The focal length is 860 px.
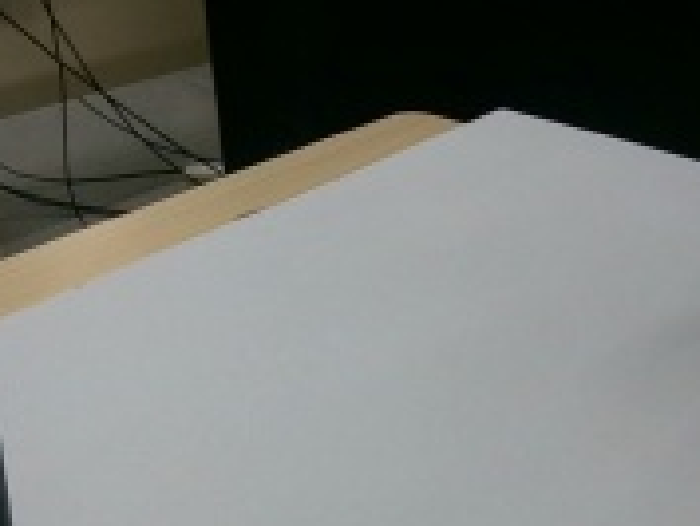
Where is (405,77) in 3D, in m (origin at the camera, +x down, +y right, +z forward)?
(-0.319, 0.096, 1.528)

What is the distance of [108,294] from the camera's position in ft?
1.498

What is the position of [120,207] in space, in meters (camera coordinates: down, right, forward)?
(-0.130, -0.549, 2.081)

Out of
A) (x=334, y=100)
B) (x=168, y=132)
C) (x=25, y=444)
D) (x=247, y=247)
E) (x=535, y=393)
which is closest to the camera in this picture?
(x=25, y=444)

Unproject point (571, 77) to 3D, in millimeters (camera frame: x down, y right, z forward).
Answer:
(-274, 329, 1305)

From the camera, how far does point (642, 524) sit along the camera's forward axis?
0.309 metres

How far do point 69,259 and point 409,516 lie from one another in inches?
12.26

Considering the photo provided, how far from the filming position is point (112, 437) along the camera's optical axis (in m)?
0.352

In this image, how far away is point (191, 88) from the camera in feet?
9.026

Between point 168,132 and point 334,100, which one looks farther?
point 168,132

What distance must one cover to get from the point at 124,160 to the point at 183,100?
44.4 centimetres

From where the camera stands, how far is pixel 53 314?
1.436 ft

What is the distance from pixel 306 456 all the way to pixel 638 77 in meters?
1.035

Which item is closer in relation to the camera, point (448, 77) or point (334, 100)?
point (448, 77)

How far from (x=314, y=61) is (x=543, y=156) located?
97.9 cm

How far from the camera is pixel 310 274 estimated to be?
47.5 cm

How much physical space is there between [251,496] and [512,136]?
41.9 cm

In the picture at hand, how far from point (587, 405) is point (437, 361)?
7.1 cm

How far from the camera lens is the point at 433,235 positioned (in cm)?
51.7

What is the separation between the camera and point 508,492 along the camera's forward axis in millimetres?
324

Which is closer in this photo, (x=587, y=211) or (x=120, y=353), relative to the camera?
(x=120, y=353)

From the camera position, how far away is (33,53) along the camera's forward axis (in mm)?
1728

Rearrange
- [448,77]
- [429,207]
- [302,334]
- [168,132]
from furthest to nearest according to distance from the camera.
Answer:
[168,132] > [448,77] > [429,207] > [302,334]
